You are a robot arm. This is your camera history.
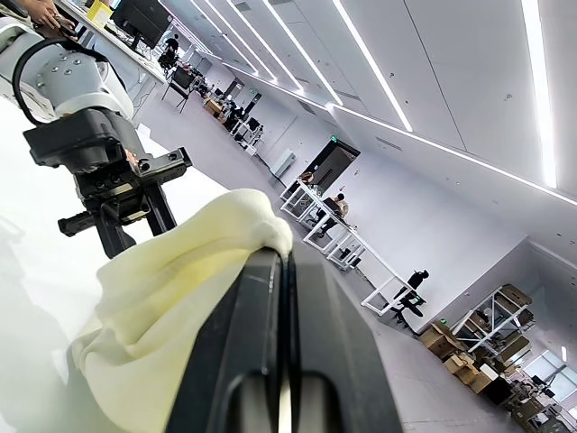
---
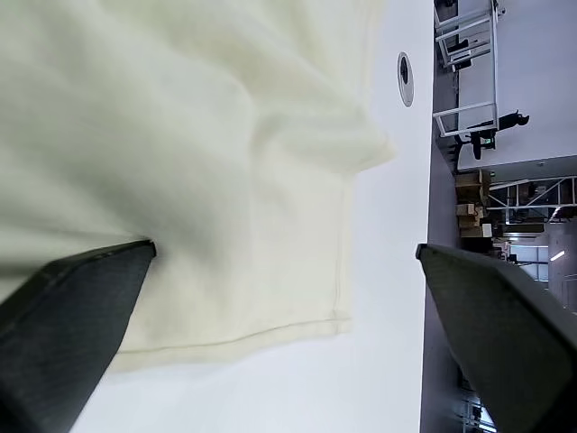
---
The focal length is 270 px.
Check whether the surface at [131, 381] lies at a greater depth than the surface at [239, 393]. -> No
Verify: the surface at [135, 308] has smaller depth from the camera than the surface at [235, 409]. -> Yes
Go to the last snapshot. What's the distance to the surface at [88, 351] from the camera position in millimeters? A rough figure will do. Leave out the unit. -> 65
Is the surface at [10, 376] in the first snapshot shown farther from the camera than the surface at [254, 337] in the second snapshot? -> Yes
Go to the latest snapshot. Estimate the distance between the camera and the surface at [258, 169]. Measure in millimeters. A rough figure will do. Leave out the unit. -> 135
